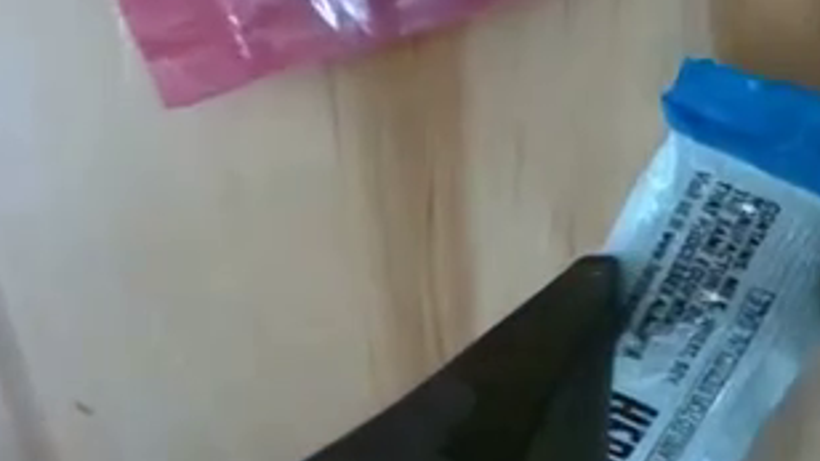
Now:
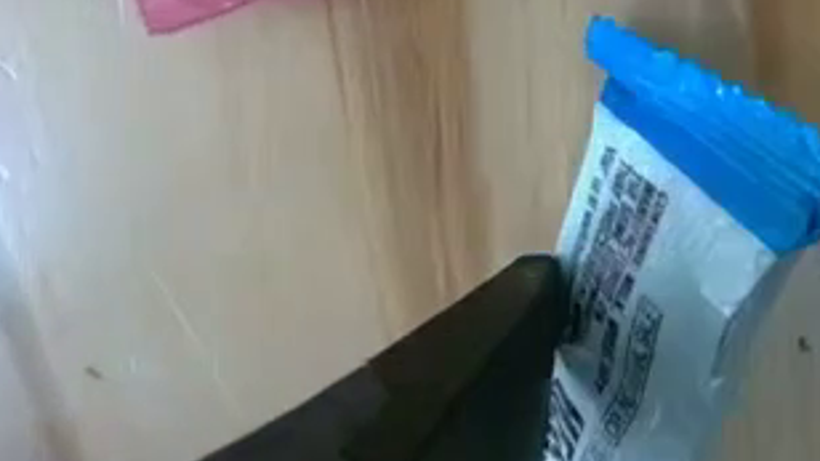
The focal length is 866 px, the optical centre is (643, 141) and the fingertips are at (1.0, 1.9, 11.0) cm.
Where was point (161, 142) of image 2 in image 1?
[163, 198]
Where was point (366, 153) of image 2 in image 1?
[362, 209]
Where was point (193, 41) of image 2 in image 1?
[202, 111]
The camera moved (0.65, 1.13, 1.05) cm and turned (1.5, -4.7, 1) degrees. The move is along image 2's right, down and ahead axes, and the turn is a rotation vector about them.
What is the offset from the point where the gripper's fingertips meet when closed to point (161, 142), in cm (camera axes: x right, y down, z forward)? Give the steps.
Match in image 1: (163, 198)
Lens distortion: small
With the camera's turn undone = (163, 198) rotated by (-1.5, 4.7, -1) degrees = (252, 226)
Parallax in x = 252 - 161 = 91 px
Pixels from centre = 252 - 643 = -391 px
Depth = (focal length * move right - pixels from centre * move ahead) / parallax = (866 * 0.65 - (-391) * 1.05) / 91 = (562.9 - (-410.55)) / 91 = 973.45 / 91 = 10.7 cm
Right of the camera = (x - centre x) * depth / focal length = (161 - 643) * 10.7 / 866 = -6.0 cm
Down from the camera = (y - centre y) * depth / focal length = (142 - 141) * 10.7 / 866 = 0.0 cm
Offset = (right, down, depth) - fingertips = (-6.0, 0.0, 10.7) - (1.0, 1.9, 11.0) = (-7.0, -1.9, -0.3) cm
Between the fingers? no
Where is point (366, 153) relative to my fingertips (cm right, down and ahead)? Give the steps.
Match in image 1: (362, 209)
Lens distortion: small
With the camera's turn undone = (362, 209) rotated by (-1.5, 4.7, -1) degrees = (439, 234)
Parallax in y = 234 - 153 = 81 px
Pixels from centre = 234 - 141 = 93 px
Depth = (focal length * move down - pixels from centre * move ahead) / parallax = (866 * 1.13 - 93 * 1.05) / 81 = (978.58 - 97.65) / 81 = 880.93 / 81 = 10.9 cm
Right of the camera = (x - centre x) * depth / focal length = (366 - 643) * 10.9 / 866 = -3.5 cm
Down from the camera = (y - centre y) * depth / focal length = (153 - 141) * 10.9 / 866 = 0.2 cm
Offset = (right, down, depth) - fingertips = (-3.5, 0.2, 10.9) - (1.0, 1.9, 11.0) = (-4.5, -1.7, -0.1) cm
Between the fingers? maybe
